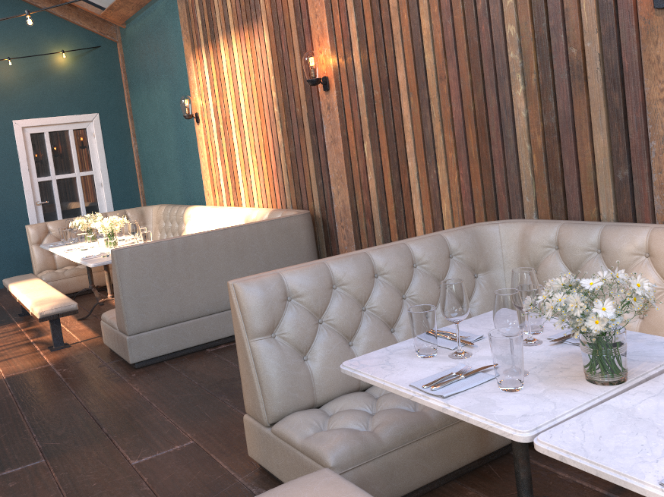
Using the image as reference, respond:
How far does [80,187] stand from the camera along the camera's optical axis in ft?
31.0

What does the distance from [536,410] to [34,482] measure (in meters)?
2.51

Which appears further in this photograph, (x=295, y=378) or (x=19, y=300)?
(x=19, y=300)

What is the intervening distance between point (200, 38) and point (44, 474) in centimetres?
497

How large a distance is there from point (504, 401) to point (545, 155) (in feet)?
6.76

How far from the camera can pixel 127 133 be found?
971 centimetres

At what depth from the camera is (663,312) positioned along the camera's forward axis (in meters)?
2.82

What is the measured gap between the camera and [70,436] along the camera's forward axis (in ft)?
12.2

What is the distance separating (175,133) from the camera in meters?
8.31

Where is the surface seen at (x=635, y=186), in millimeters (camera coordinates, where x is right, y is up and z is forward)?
(1410, 291, 3127)

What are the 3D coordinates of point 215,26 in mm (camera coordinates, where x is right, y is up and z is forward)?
(-1174, 2238, 6607)

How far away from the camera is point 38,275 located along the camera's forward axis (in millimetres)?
7814

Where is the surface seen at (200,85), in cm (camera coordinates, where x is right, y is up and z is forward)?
(-144, 178, 721)

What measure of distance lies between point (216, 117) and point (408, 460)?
5.13 m

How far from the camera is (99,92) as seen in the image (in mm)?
9460

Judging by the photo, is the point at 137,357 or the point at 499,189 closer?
the point at 499,189

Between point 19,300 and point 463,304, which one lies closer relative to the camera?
point 463,304

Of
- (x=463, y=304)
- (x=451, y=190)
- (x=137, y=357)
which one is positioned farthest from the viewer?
(x=137, y=357)

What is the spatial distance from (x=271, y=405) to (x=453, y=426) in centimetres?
74

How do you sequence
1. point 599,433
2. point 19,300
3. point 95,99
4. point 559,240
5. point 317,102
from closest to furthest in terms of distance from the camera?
point 599,433
point 559,240
point 317,102
point 19,300
point 95,99

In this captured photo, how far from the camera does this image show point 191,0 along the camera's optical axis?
701 centimetres

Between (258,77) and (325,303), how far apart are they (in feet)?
11.7

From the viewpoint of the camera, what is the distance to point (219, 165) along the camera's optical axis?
715 centimetres
